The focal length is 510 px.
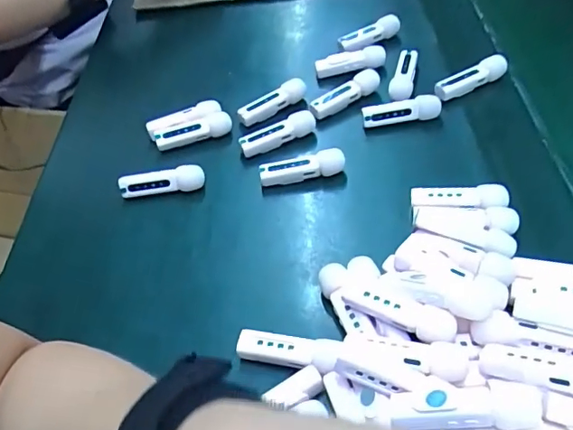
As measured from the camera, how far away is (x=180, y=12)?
585 mm

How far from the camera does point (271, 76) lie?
0.48 m

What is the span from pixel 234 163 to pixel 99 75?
377 millimetres

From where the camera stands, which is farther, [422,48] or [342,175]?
[422,48]

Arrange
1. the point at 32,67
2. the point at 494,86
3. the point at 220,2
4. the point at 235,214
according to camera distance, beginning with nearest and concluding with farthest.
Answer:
the point at 235,214, the point at 494,86, the point at 220,2, the point at 32,67

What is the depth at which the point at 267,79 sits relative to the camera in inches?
18.83

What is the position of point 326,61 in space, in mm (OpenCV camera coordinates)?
(36, -139, 467)

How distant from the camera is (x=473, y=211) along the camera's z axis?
338 mm

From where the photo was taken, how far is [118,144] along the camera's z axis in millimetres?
487

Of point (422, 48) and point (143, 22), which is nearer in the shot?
point (422, 48)

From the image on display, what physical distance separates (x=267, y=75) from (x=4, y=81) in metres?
0.44

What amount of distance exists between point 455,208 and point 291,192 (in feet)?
0.40

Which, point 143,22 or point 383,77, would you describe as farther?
point 143,22

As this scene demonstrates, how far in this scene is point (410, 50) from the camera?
18.54 inches

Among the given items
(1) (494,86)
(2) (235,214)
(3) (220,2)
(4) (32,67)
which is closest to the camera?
(2) (235,214)

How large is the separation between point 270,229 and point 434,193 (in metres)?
0.12

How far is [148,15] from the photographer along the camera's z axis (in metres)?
0.60

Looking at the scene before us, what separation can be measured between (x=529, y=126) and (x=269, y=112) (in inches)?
8.54

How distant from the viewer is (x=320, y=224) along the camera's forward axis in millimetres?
370

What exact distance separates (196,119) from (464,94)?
22.9 cm

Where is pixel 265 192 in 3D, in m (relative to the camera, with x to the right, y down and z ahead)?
(-0.016, -0.017, 0.397)

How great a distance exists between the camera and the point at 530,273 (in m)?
0.30

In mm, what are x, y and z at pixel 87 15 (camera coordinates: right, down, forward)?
(-211, -211, 545)
